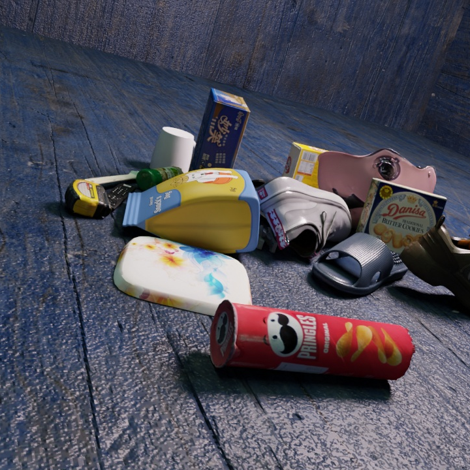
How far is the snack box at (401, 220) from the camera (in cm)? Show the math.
Opposite edges: (368, 192), (442, 216)
Physical size across the view ≈ 15.0 cm
Apparent size = √((442 − 368)² + (216 − 192)²) = 78 px
Focal length ≈ 600 px
Depth = focal length × physical size / apparent size = 600 × 15.0 / 78 = 115.4 cm
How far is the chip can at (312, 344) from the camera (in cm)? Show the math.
Opposite edges: (209, 332), (414, 348)
Physical size across the view ≈ 23.5 cm
Apparent size = √((414 − 209)² + (348 − 332)²) = 206 px
Depth = focal length × physical size / apparent size = 600 × 23.5 / 206 = 68.4 cm
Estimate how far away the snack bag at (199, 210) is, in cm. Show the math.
Opposite edges: (124, 211), (259, 210)
Physical size across the view ≈ 21.8 cm
Apparent size = √((259 − 124)² + (211 − 210)²) = 135 px
Depth = focal length × physical size / apparent size = 600 × 21.8 / 135 = 96.9 cm
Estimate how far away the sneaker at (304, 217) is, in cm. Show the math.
Opposite edges: (261, 216), (351, 216)
Physical size across the view ≈ 16.2 cm
Apparent size = 351 − 261 = 90 px
Depth = focal length × physical size / apparent size = 600 × 16.2 / 90 = 108.0 cm
